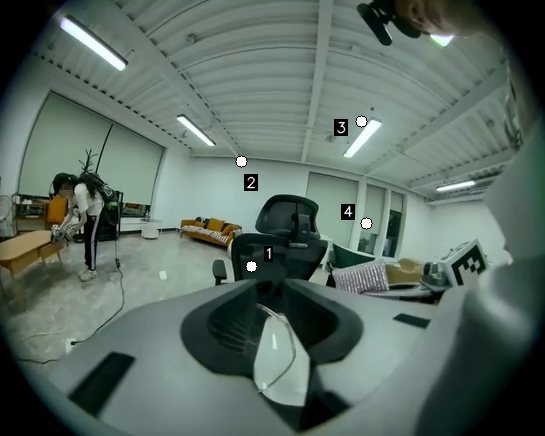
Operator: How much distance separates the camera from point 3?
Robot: 1.57 m
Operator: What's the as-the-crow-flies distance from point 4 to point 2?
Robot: 4.28 m
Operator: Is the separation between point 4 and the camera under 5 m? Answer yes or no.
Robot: yes
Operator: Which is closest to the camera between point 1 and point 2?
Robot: point 1
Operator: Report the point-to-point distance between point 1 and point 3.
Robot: 2.61 m
